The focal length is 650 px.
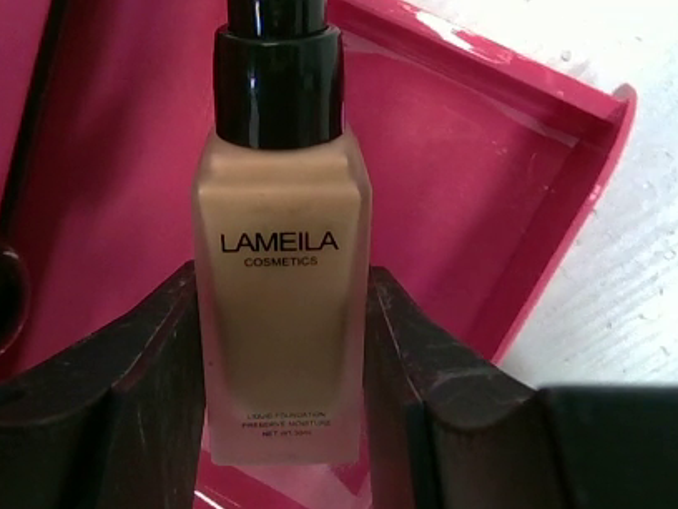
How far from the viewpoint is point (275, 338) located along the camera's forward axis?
0.13 m

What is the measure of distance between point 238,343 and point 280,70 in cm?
5.5

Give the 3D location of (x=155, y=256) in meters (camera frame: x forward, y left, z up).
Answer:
(0.198, 0.056, -0.001)

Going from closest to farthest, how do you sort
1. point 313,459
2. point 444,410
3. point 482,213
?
point 444,410 → point 313,459 → point 482,213

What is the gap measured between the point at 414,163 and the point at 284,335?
0.07 meters

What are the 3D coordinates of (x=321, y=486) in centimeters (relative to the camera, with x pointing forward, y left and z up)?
(20.7, 0.6, -7.1)

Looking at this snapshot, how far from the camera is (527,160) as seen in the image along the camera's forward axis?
0.562 feet

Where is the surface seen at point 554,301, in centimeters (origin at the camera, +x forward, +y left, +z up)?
(18.1, -5.9, -1.3)

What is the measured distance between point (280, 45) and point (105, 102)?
3.96 inches

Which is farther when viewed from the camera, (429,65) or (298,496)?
(298,496)

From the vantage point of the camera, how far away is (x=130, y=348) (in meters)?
0.09

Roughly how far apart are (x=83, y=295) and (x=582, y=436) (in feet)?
0.63

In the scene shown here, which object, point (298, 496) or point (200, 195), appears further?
point (298, 496)

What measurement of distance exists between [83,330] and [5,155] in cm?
8.3

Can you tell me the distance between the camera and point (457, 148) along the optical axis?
0.17 meters

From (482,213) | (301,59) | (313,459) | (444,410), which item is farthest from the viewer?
(482,213)

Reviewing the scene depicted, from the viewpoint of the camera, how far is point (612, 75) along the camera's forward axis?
0.17m

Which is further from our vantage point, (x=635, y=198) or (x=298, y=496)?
(x=298, y=496)

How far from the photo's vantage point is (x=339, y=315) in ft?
0.42

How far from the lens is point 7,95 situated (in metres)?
0.13

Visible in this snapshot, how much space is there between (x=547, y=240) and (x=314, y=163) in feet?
0.20

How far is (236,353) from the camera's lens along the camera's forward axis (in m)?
0.13

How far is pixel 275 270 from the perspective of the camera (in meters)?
0.12
